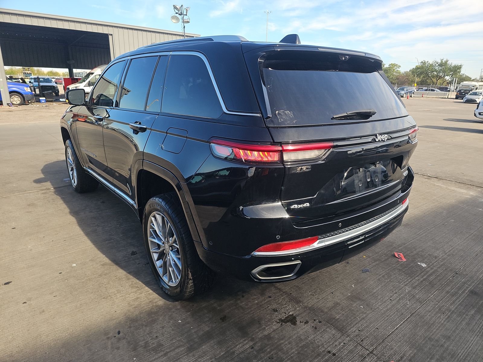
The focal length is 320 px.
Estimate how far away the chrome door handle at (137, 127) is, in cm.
223.7
